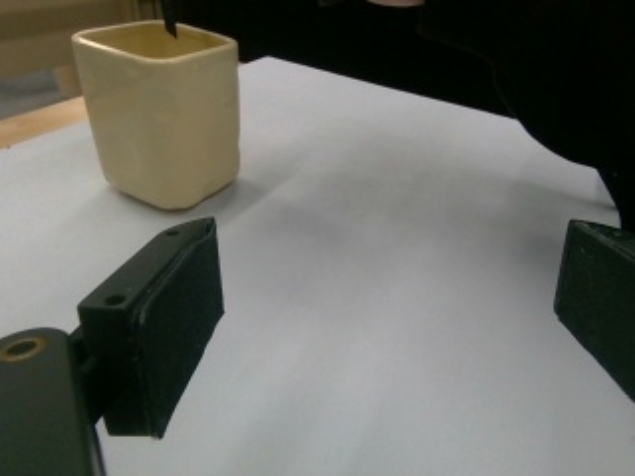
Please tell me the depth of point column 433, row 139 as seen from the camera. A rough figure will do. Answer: about 47 centimeters
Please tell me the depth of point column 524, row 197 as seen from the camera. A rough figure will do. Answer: about 38 centimeters
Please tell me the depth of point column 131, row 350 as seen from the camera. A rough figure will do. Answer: about 7 centimeters
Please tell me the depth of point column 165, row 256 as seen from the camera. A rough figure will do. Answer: about 8 centimeters
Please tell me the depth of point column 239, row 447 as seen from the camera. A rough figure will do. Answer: about 19 centimeters
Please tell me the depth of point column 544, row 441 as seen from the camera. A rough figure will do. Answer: about 20 centimeters
